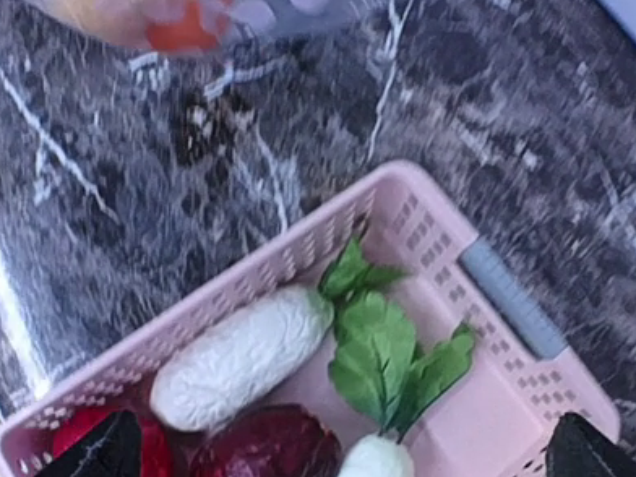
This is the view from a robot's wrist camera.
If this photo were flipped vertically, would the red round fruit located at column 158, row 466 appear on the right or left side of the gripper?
left

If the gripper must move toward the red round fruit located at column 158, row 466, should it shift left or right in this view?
left

